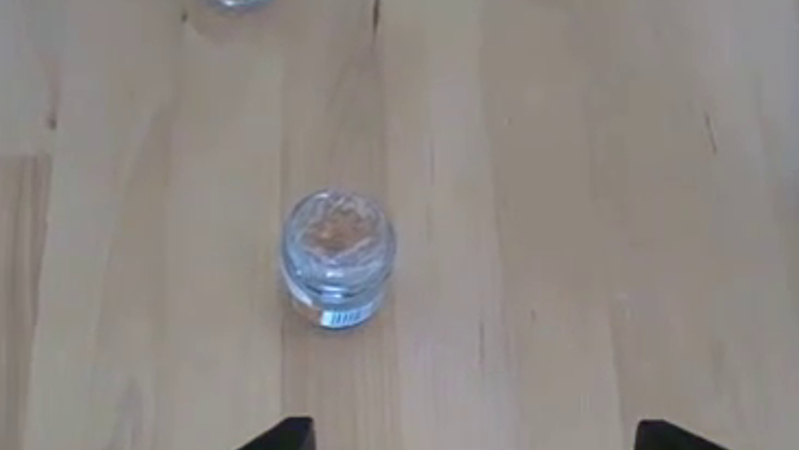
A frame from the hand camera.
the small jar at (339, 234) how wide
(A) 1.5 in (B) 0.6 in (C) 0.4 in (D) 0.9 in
A
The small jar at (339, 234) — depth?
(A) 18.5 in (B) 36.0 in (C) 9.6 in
C
